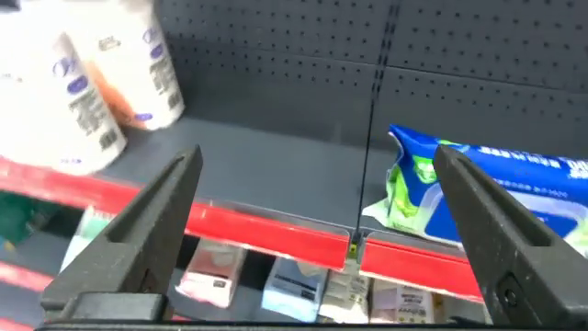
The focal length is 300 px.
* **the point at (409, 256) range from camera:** 28.8 centimetres
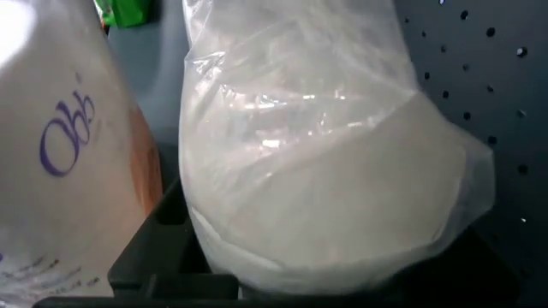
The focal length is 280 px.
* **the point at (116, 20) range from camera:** 40.0 centimetres
